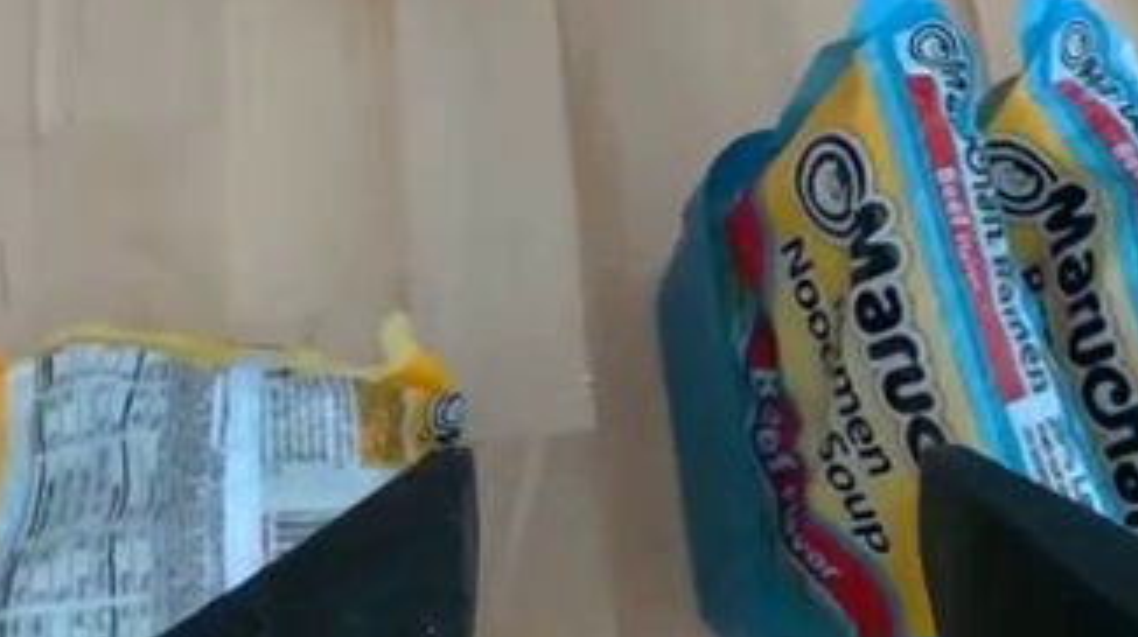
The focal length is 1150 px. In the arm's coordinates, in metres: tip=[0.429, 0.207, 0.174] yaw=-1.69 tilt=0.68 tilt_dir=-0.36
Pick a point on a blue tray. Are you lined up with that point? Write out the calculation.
Blue tray: pixel (723, 481)
Spot straight below the gripper: (508, 577)
Error right in the picture ≈ 0.048 m
Error up in the picture ≈ 0.023 m
Picture right, in the arm's axes = (cos(yaw), sin(yaw)) = (cos(-1.69), sin(-1.69)) = (-0.119, -0.993)
Picture up, in the arm's axes = (-sin(yaw), cos(yaw)) = (0.993, -0.119)
Move = error right × picture right + error up × picture up = 0.048 × (-0.119, -0.993) + 0.023 × (0.993, -0.119) = (0.017, -0.050) m
Target = tip + move = (0.429, 0.207) + (0.017, -0.050) = (0.446, 0.157) m
Length of the move = √(0.017² + (-0.050)²) = 0.053 m
Lined up (within 0.02 m)? 0.053 ≥ 0.02, so no
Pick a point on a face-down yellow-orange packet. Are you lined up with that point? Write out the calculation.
Face-down yellow-orange packet: pixel (176, 516)
Spot straight below the gripper: (508, 577)
Error right in the picture ≈ -0.071 m
Error up in the picture ≈ 0.009 m
Picture right, in the arm's axes = (cos(yaw), sin(yaw)) = (cos(-1.69), sin(-1.69)) = (-0.119, -0.993)
Picture up, in the arm's axes = (-sin(yaw), cos(yaw)) = (0.993, -0.119)
Move = error right × picture right + error up × picture up = -0.071 × (-0.119, -0.993) + 0.009 × (0.993, -0.119) = (0.017, 0.069) m
Target = tip + move = (0.429, 0.207) + (0.017, 0.069) = (0.446, 0.276) m
Length of the move = √(0.017² + 0.069²) = 0.071 m
Lined up (within 0.02 m)? 0.071 ≥ 0.02, so no
